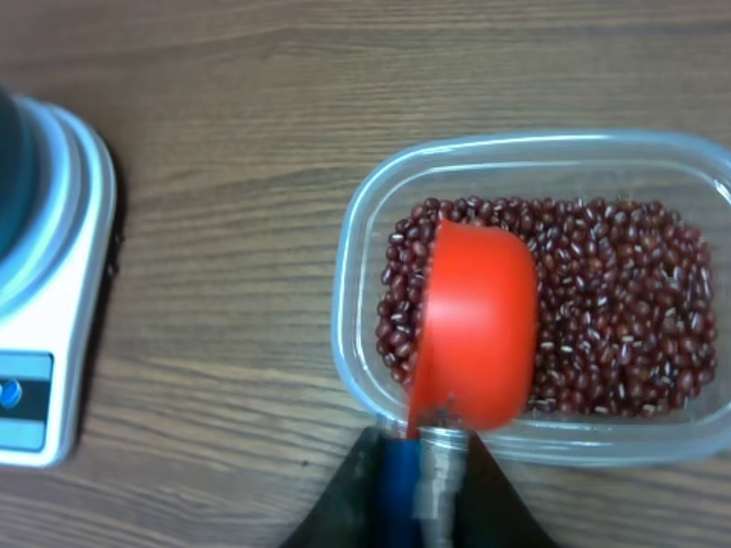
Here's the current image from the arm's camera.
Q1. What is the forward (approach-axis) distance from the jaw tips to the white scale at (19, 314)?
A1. 17.6 centimeters

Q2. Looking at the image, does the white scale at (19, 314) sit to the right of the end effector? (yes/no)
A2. no

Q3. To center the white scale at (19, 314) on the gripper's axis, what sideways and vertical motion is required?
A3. left: 24.1 centimeters / down: 7.0 centimeters

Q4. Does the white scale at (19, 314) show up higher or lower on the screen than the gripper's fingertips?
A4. higher

